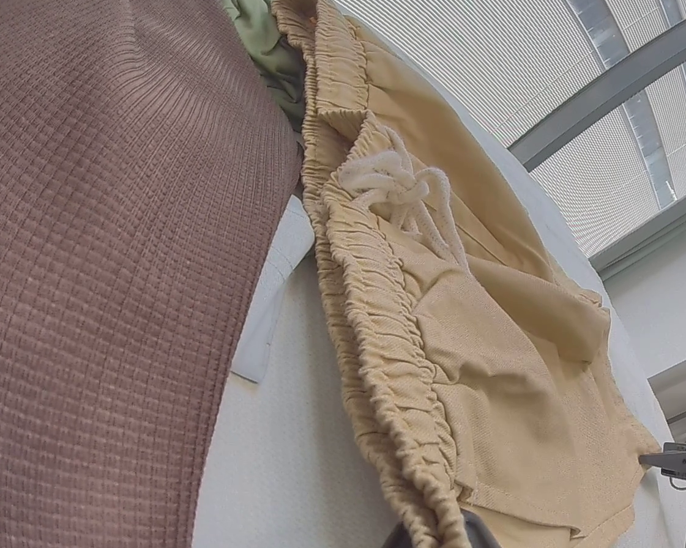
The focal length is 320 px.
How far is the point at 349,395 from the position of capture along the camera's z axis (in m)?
0.089

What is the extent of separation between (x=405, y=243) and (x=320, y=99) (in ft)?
0.283

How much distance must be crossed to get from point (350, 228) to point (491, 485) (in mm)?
107

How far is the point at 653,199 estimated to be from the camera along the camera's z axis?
1.346 meters

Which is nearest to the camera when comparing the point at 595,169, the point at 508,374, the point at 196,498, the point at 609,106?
the point at 196,498

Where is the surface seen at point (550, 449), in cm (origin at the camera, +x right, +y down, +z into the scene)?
(9.3, 7.9, 10.9)

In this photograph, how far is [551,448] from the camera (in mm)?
109

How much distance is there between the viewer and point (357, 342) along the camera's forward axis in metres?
0.094

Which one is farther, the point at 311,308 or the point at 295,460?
the point at 311,308

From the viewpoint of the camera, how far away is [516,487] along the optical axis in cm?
8.7

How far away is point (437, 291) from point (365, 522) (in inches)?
3.47

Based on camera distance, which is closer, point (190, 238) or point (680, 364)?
point (190, 238)

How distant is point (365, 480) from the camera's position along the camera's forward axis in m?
0.088

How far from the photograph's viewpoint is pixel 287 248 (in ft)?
0.384

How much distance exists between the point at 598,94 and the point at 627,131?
0.283 metres

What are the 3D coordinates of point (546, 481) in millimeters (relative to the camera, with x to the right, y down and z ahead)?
(85, 88, 97)

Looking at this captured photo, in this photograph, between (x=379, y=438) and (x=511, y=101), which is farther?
(x=511, y=101)

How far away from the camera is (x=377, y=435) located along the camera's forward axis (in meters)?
0.078

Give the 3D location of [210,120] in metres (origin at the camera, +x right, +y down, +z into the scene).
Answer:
(-0.047, -0.053, 0.108)

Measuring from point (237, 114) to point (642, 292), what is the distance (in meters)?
2.339

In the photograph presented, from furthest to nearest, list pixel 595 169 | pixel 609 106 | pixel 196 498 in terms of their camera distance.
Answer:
pixel 595 169 → pixel 609 106 → pixel 196 498

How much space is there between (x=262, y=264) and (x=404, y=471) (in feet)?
0.238

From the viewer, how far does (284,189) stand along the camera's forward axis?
0.129 m
